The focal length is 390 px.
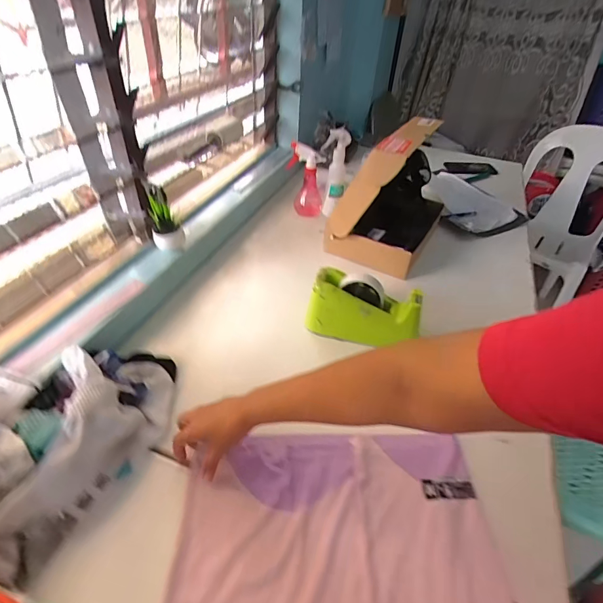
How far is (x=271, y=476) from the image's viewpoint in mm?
506

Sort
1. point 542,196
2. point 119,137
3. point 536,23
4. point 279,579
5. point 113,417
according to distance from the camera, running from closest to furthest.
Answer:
point 279,579 < point 113,417 < point 119,137 < point 536,23 < point 542,196

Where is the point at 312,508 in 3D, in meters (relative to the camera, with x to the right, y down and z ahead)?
(0.013, 0.259, 0.486)

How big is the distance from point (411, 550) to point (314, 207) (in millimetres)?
858

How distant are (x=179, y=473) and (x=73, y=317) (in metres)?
0.343

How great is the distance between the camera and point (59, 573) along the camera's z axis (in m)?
0.410

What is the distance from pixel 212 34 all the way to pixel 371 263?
861 millimetres

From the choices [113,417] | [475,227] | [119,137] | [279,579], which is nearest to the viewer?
[279,579]

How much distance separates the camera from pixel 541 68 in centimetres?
157.4

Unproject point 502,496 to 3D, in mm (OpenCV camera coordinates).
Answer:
(256, 249, 497)

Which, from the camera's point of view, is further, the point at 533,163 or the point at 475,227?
the point at 533,163

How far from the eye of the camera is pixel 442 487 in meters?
0.506

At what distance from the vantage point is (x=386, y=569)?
441 millimetres

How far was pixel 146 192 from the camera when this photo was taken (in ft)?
2.337

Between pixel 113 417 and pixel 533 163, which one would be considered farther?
pixel 533 163

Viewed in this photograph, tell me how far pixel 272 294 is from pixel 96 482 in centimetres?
69.0

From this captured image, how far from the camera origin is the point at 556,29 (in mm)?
1474

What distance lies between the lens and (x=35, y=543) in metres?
0.421

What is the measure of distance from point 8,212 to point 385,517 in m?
0.709

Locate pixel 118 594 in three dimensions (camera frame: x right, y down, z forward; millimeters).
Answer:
(-190, 304, 405)

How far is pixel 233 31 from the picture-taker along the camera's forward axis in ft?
3.684

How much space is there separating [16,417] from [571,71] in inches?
85.52

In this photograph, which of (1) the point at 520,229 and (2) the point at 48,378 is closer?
(2) the point at 48,378
